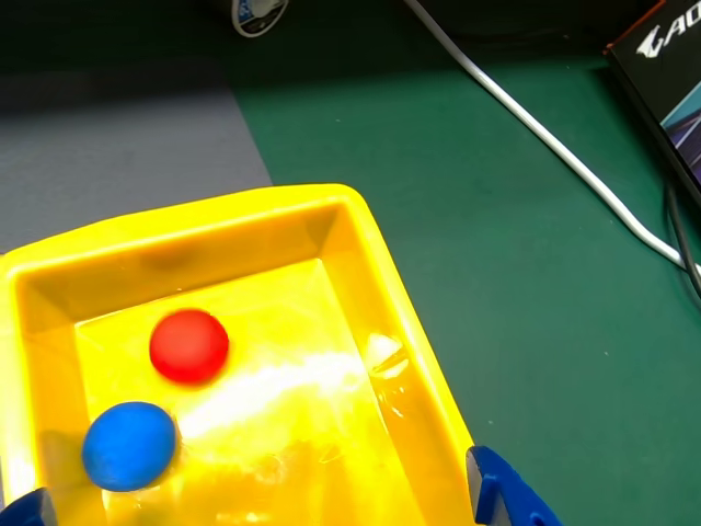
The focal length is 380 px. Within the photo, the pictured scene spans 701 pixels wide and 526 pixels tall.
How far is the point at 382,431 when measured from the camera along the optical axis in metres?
0.189

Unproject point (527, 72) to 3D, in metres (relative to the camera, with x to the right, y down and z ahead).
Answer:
(0.161, -0.176, 0.342)

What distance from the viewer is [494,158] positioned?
29.0cm

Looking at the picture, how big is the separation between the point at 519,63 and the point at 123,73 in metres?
0.321

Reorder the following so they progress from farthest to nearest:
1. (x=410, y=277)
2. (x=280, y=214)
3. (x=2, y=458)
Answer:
(x=410, y=277)
(x=280, y=214)
(x=2, y=458)

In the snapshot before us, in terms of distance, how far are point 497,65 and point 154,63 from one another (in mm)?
274

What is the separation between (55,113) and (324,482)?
0.242m

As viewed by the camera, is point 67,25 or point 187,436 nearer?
point 187,436

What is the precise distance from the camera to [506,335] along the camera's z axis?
0.762 ft

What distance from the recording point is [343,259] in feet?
0.616

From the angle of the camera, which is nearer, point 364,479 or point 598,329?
point 364,479

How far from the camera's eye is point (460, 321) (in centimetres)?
22.8

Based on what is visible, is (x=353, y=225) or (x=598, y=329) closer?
(x=353, y=225)

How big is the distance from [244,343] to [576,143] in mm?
309

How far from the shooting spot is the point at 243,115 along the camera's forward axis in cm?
24.3

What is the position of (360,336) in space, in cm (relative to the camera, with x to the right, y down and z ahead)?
(0.6, 3.5, 19.3)

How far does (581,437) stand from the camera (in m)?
0.218

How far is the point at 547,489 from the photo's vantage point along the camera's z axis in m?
0.201

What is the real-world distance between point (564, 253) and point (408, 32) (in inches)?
8.78

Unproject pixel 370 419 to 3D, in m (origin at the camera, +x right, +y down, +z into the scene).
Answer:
(0.011, 0.075, 0.189)

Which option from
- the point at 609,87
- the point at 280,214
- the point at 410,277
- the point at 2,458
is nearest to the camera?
the point at 2,458

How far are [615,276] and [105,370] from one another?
12.59 inches

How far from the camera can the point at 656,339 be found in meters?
0.262
